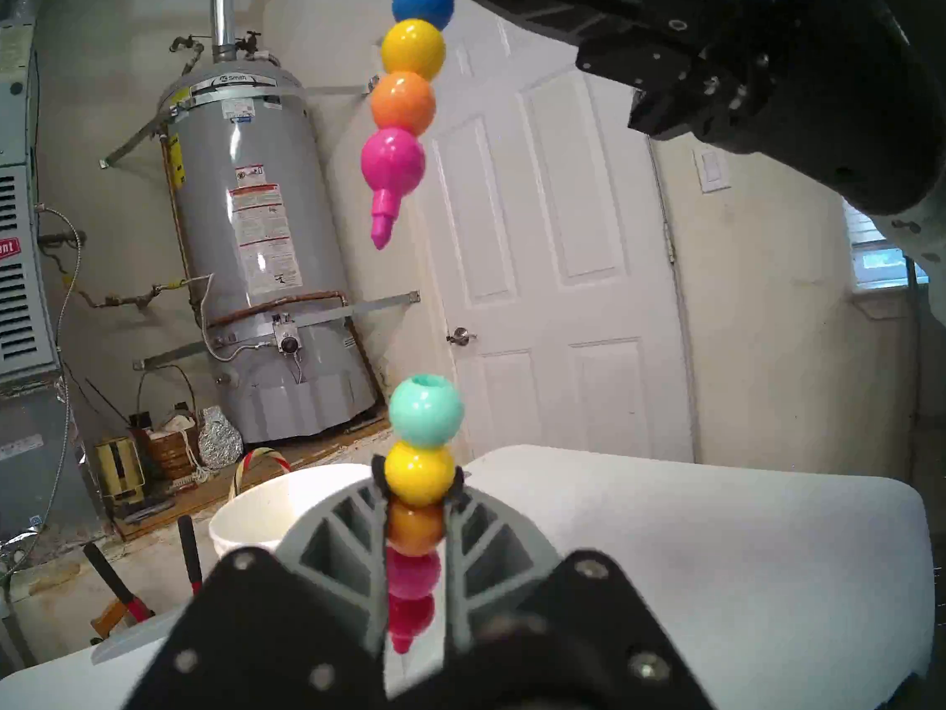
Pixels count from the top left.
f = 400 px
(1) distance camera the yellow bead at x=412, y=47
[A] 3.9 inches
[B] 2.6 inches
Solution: A
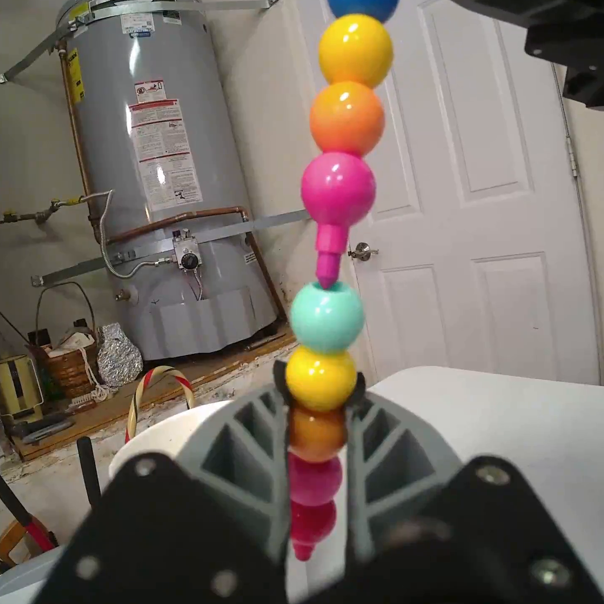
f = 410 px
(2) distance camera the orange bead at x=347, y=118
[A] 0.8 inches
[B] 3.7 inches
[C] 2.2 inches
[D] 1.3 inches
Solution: B
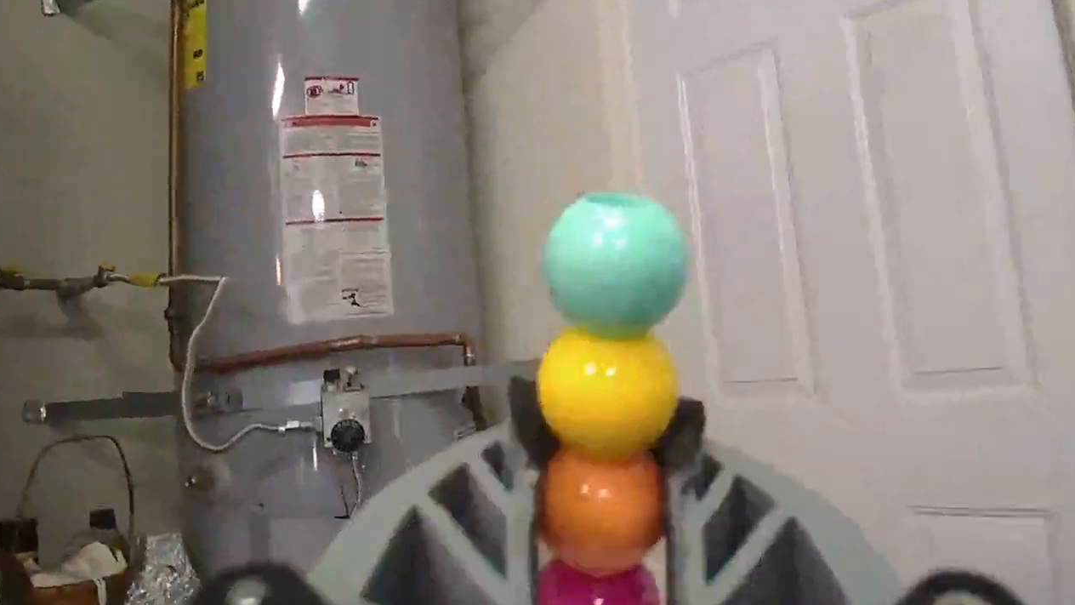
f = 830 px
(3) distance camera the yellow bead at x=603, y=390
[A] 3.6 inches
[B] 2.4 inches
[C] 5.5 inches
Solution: A
